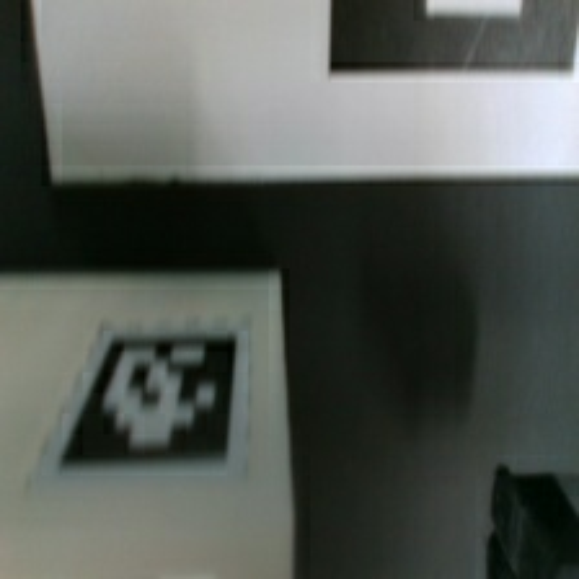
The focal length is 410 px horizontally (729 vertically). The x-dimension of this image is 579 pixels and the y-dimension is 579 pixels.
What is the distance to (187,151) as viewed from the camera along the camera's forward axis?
8.0 cm

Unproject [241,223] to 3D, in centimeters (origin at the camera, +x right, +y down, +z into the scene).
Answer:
(-1.1, -0.7, 8.4)

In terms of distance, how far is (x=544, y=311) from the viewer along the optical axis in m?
0.093

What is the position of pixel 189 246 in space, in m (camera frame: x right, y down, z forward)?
(-0.021, -0.004, 0.084)

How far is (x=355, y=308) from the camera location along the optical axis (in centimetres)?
9.0

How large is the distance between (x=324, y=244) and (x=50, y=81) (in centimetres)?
5.5

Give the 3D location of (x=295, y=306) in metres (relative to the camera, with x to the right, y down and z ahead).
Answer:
(0.001, 0.003, 0.089)

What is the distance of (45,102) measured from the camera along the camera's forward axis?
0.251 ft

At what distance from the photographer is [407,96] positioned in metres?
0.080

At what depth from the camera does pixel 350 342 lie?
0.092 metres

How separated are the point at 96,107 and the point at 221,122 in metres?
0.023

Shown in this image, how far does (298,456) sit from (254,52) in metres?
0.052

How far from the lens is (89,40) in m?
0.075

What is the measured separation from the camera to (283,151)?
3.18 inches

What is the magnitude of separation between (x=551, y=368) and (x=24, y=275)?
11.6cm

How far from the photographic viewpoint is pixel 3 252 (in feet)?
0.270

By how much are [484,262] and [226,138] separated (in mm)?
57

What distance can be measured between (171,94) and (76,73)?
17 millimetres
